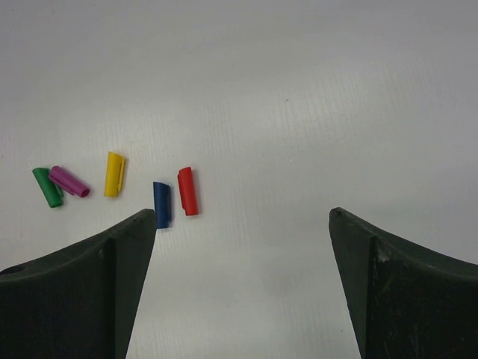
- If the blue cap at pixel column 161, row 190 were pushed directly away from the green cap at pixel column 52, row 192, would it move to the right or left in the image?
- Right
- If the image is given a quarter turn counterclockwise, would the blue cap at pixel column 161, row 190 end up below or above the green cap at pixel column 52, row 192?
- Above
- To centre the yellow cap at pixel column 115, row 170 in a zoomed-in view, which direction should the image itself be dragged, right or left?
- Right
